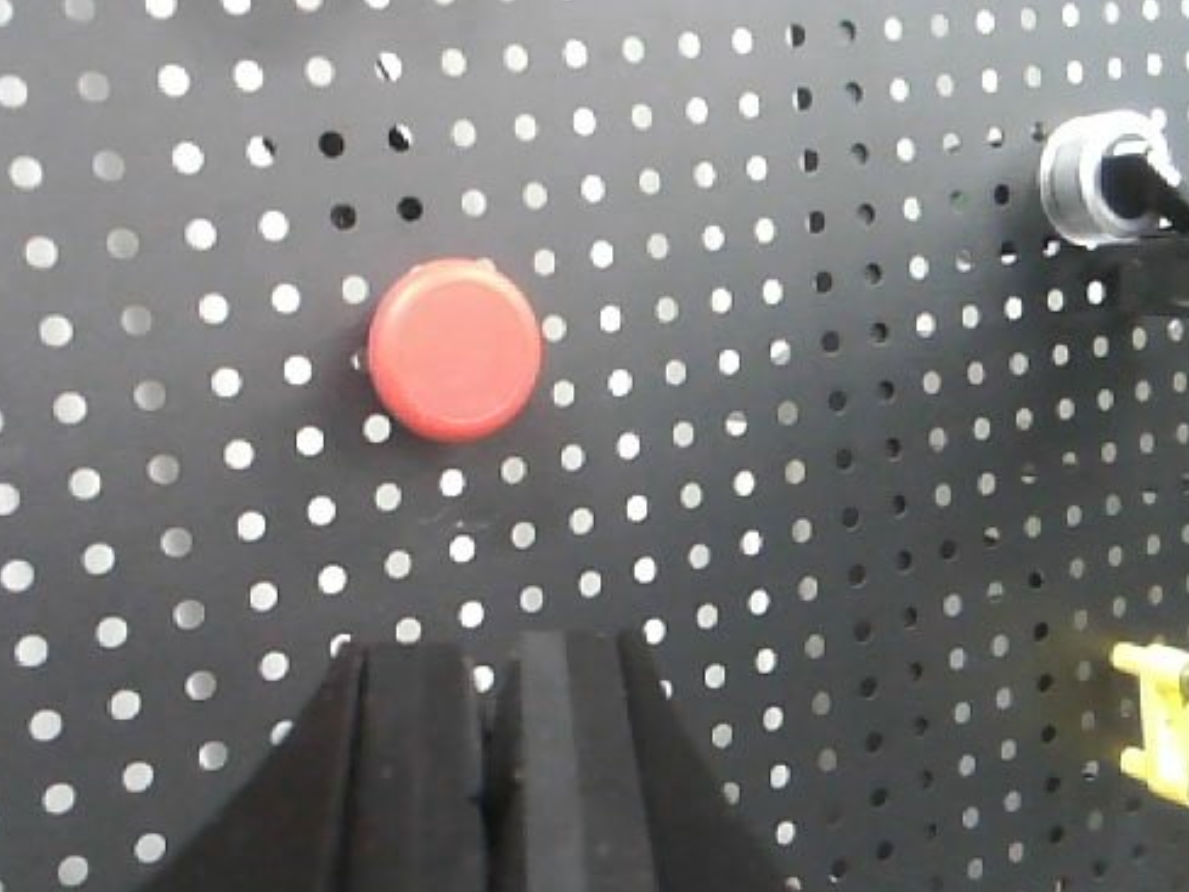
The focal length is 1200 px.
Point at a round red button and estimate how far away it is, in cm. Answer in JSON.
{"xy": [453, 331], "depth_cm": 25.5}
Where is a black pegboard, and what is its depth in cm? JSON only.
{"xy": [96, 156], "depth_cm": 24.5}
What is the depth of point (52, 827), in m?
0.247
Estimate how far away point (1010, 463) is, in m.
0.347
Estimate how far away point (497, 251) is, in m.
0.279
